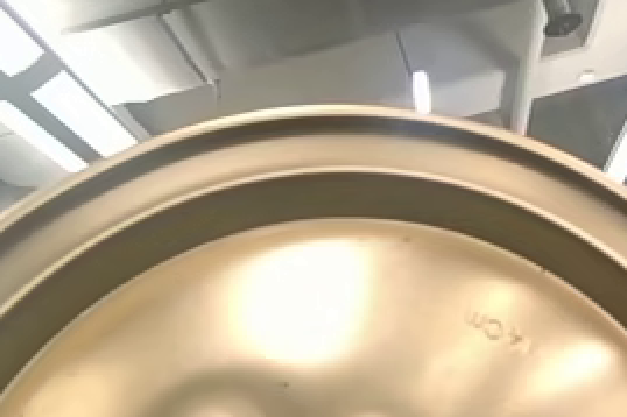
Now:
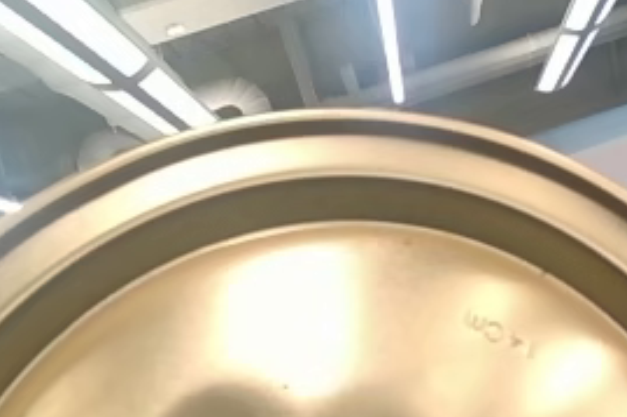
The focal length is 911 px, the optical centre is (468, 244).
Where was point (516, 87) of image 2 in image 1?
hidden
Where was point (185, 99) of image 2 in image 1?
hidden
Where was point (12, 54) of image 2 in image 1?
hidden
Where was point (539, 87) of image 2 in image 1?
hidden
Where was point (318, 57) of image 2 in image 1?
hidden
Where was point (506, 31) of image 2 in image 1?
hidden
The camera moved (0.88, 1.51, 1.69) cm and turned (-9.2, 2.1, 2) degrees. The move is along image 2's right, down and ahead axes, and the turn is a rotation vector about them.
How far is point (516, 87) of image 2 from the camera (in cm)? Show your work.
Same point in image 1: hidden, so can't triangulate
Depth ≈ 544.2 cm
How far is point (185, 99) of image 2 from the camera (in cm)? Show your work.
Same point in image 1: hidden, so can't triangulate
Depth ≈ 360.3 cm
